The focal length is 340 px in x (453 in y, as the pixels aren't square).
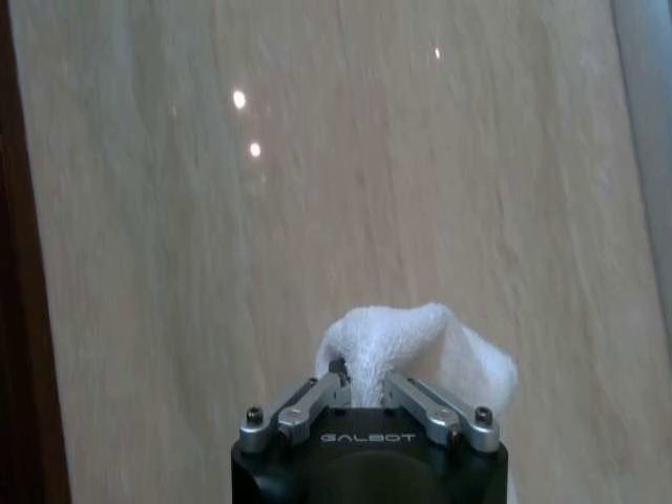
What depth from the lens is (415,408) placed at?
0.484 feet
